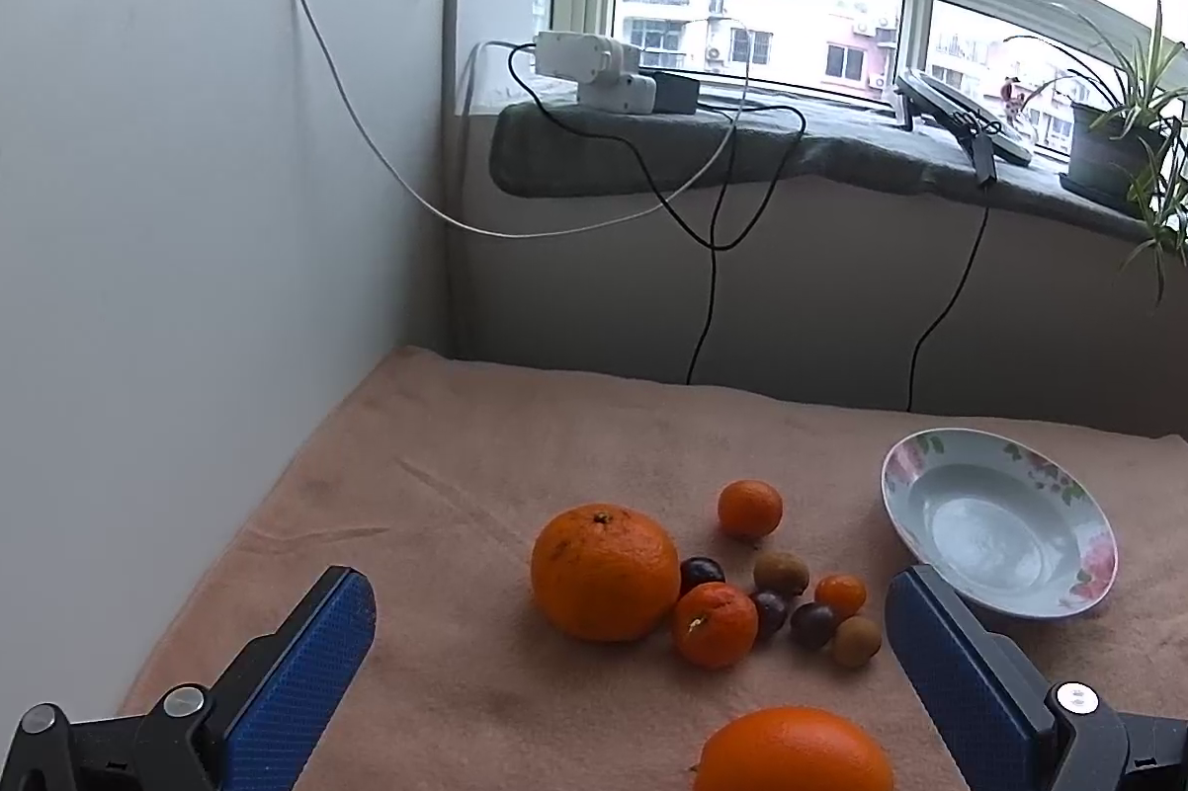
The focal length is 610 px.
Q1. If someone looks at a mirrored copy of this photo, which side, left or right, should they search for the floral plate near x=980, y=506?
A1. Left.

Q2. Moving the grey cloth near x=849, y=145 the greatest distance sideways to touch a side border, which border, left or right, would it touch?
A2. Left.

